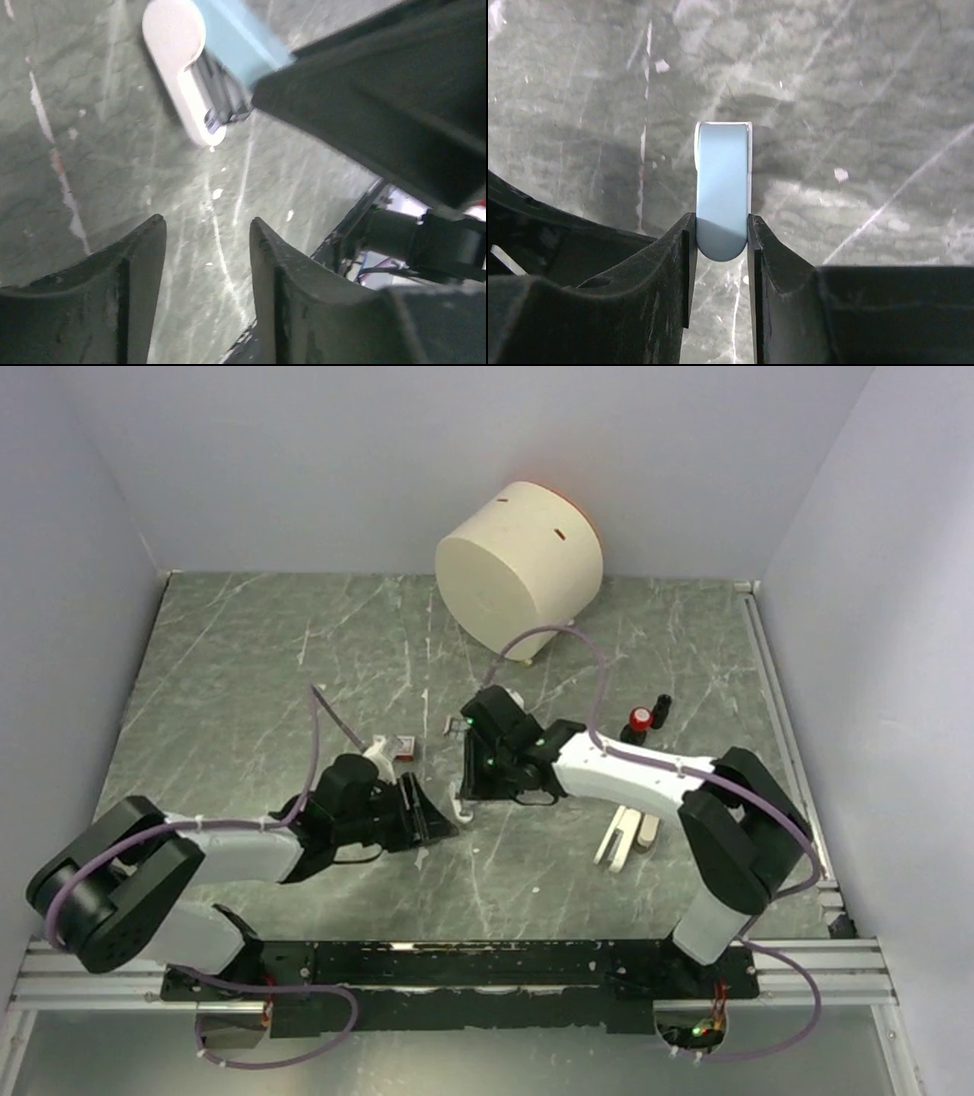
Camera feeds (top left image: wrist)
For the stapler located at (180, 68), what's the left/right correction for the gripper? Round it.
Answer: 0.01 meters left.
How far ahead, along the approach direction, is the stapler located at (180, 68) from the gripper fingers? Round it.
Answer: 0.04 meters.
